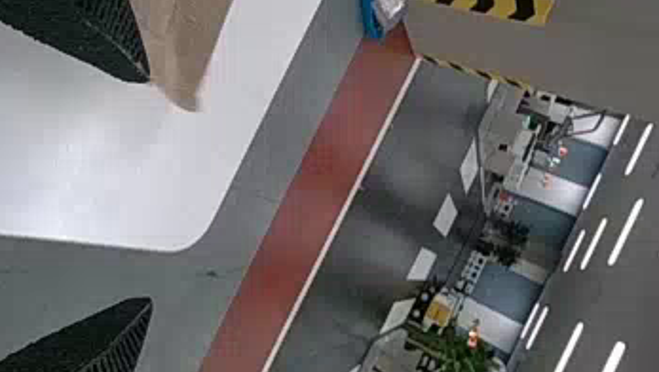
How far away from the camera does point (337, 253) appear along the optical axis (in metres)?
3.309

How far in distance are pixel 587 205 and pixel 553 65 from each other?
38.450 ft

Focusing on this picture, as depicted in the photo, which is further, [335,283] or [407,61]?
[335,283]

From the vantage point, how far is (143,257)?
1466 millimetres

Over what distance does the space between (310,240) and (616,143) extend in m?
12.234

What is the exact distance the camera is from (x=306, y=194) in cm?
241.7

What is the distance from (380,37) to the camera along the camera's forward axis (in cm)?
214.4

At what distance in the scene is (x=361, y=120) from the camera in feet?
8.744

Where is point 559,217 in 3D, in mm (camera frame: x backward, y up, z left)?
(-12984, -979, -7125)

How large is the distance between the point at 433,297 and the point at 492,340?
238.13 inches

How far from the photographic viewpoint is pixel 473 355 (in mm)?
8152

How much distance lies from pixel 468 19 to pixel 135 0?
7.395ft

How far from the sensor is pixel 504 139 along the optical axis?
670.7 cm

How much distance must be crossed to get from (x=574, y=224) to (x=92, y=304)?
46.662 feet

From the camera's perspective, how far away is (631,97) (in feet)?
7.181

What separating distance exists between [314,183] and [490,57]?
4.182 ft

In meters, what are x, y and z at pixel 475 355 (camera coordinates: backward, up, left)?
(-8.191, -3.364, -2.880)

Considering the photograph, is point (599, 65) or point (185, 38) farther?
point (599, 65)

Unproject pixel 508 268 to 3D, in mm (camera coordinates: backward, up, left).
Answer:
(-13536, -2691, -5783)

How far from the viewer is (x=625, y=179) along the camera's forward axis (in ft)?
30.313

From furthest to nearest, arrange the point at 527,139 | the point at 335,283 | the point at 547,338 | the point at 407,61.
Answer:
1. the point at 547,338
2. the point at 527,139
3. the point at 335,283
4. the point at 407,61

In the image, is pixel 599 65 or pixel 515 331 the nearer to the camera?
pixel 599 65

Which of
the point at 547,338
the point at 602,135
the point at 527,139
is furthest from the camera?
the point at 602,135
